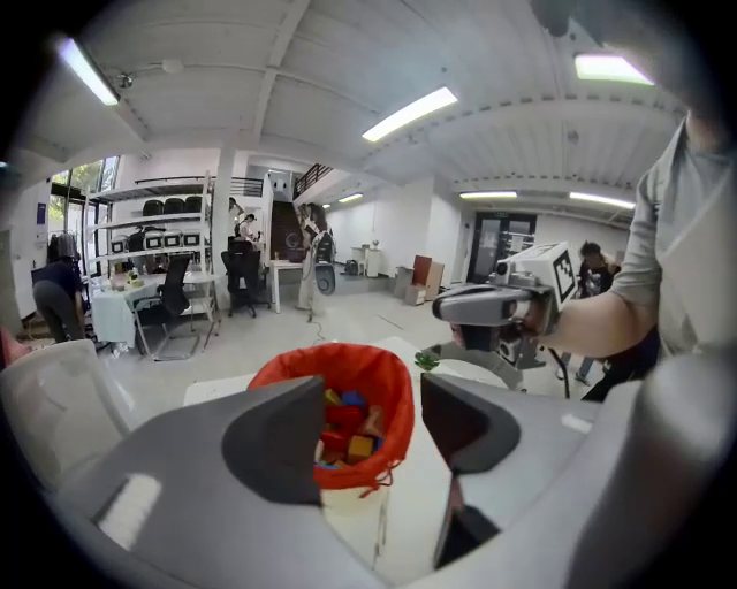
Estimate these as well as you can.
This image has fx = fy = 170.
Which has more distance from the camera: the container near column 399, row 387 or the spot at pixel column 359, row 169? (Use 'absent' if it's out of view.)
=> spot at pixel column 359, row 169
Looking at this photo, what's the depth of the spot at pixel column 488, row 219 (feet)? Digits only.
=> 14.3
